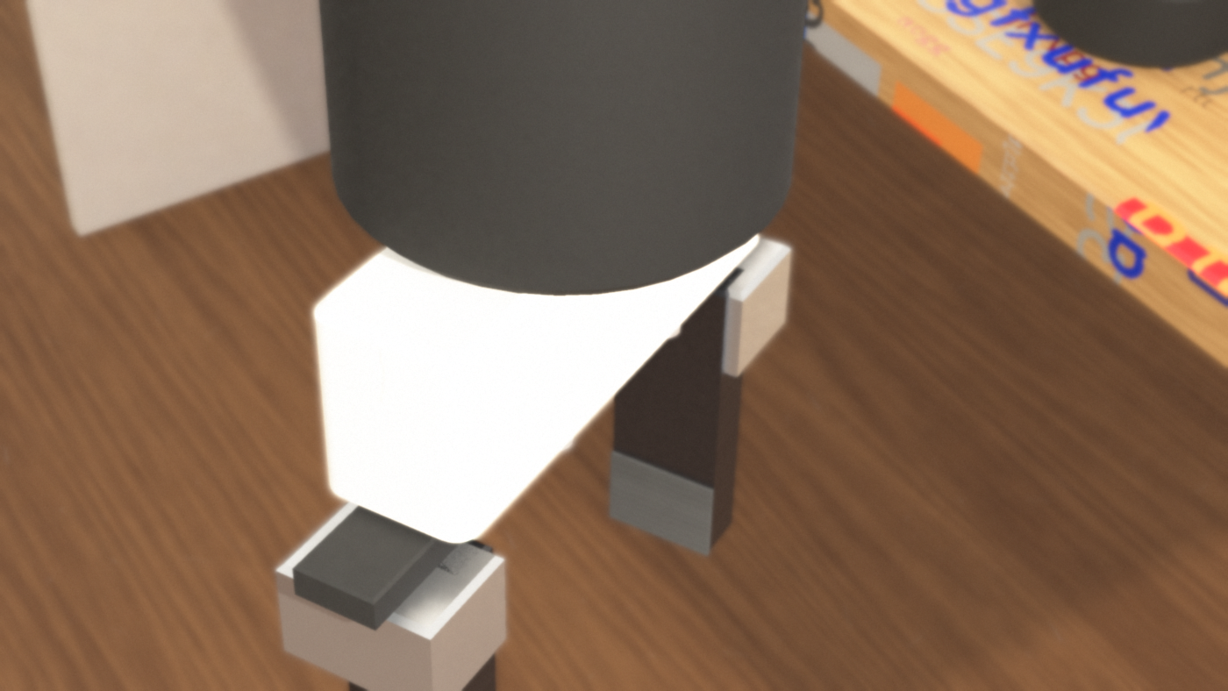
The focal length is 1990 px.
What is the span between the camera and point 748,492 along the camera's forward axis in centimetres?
174.2

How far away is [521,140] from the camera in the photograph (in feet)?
0.841

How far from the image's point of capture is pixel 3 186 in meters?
2.050

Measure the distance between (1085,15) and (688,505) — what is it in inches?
16.11

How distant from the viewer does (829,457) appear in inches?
69.95

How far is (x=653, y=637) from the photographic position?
63.69 inches

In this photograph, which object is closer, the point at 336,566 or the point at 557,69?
the point at 557,69

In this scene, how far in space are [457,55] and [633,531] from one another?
1.467 m

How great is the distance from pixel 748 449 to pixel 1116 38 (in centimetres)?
108.3

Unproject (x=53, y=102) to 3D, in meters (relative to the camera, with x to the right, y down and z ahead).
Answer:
(-0.529, -0.230, 1.885)

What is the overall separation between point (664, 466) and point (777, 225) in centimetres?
166.4

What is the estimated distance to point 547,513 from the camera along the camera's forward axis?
1719 millimetres

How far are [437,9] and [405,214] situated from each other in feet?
0.110

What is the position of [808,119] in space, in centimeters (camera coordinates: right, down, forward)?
(21.1, -24.5, 216.6)

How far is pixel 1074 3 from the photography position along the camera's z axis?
72.4 centimetres

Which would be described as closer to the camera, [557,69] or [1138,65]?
[557,69]

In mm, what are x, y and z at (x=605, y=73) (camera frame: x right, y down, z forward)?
(-1, -34, 251)

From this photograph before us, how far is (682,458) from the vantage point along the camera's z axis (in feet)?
1.219

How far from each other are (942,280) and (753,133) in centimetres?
172.4

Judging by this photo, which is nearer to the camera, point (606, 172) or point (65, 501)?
point (606, 172)

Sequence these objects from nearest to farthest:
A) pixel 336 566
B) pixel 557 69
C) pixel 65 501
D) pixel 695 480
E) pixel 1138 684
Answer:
1. pixel 557 69
2. pixel 336 566
3. pixel 695 480
4. pixel 1138 684
5. pixel 65 501

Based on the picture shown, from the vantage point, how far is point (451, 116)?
257 mm

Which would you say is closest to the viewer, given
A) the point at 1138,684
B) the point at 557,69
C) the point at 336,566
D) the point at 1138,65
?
the point at 557,69
